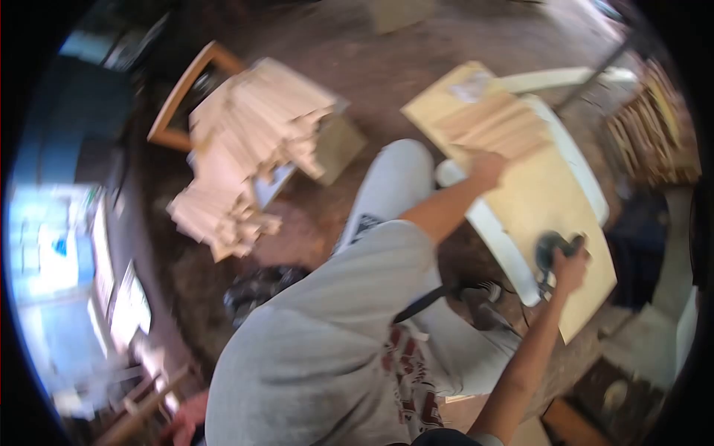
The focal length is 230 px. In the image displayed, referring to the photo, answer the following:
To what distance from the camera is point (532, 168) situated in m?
0.48

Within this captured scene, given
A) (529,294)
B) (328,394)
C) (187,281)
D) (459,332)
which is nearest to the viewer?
(328,394)

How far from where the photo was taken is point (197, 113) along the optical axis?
706 millimetres

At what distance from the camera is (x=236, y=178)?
64.1 centimetres

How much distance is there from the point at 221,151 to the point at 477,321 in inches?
42.12

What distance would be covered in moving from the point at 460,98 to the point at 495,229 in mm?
378

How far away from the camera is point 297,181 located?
3.719ft

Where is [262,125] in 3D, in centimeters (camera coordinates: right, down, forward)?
(-28.5, -32.1, 57.7)

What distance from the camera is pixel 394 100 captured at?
1104 millimetres

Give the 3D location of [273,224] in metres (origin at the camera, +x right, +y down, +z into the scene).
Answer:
(-0.234, -0.026, 0.593)

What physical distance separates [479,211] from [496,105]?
32.2cm

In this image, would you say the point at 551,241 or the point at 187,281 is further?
the point at 187,281

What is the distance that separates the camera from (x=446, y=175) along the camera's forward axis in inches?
21.88

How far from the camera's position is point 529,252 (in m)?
0.52

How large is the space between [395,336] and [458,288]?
2.066 ft

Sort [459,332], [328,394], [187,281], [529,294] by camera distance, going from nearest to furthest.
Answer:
1. [328,394]
2. [459,332]
3. [529,294]
4. [187,281]

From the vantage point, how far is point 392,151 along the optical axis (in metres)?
0.48

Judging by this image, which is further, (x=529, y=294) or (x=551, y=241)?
(x=529, y=294)

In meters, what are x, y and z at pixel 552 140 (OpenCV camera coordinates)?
(0.598, -0.289, 0.471)

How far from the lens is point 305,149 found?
575 millimetres

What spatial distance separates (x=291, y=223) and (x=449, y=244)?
77.2 cm

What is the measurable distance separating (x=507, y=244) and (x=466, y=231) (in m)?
0.39
